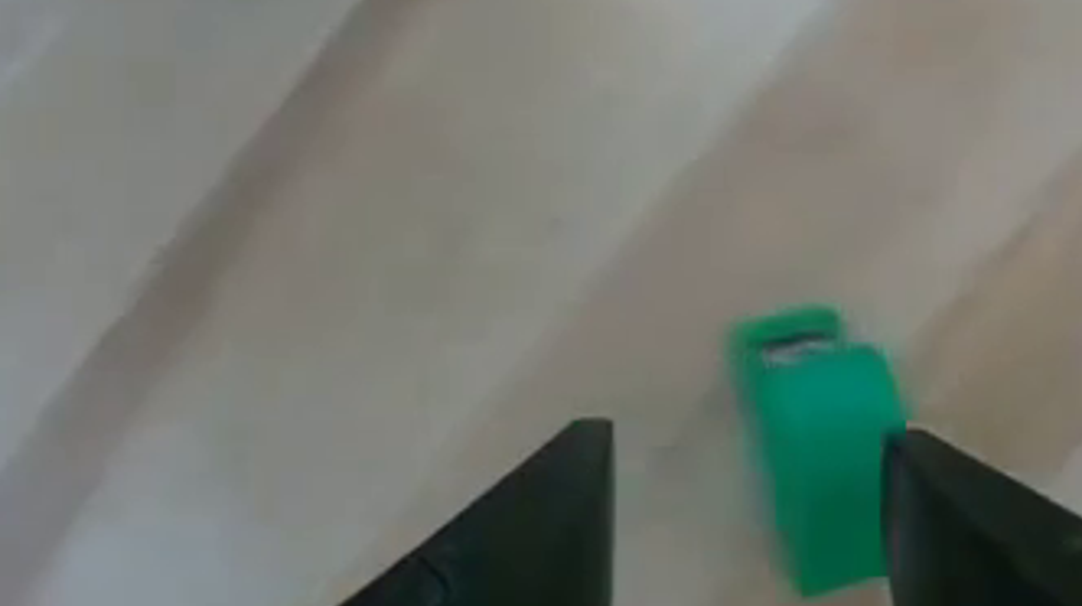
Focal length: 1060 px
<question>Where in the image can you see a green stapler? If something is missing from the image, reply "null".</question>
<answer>(816, 451)</answer>
